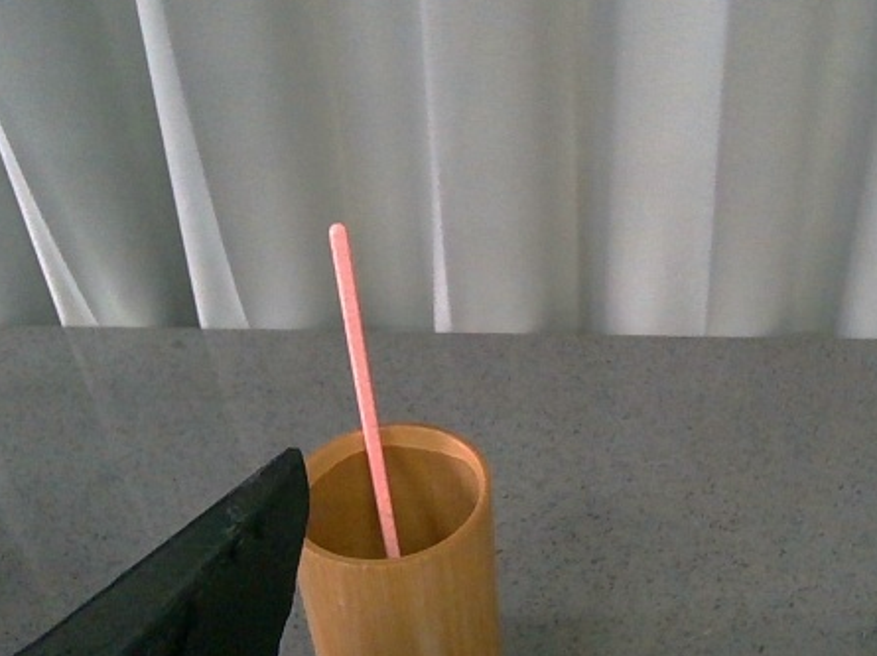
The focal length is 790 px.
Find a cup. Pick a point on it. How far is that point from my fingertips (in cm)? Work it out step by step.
Where the fingertips would meet: pixel (612, 471), depth ~ 10.0 cm
Cup: pixel (403, 629), depth ~ 29.2 cm
Ahead = object depth - fingertip depth = 29.2 - 10.0 = 19.2 cm
Right of the fingertips ~ -6.3 cm
Down from the fingertips ~ 10.2 cm
Total distance = sqrt(ahead**2 + right**2 + down**2) = sqrt(19.2**2 + (-6.3)**2 + 10.2**2) = 22.6 cm
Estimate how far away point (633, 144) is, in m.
0.58
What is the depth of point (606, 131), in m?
0.58
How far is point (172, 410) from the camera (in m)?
0.57
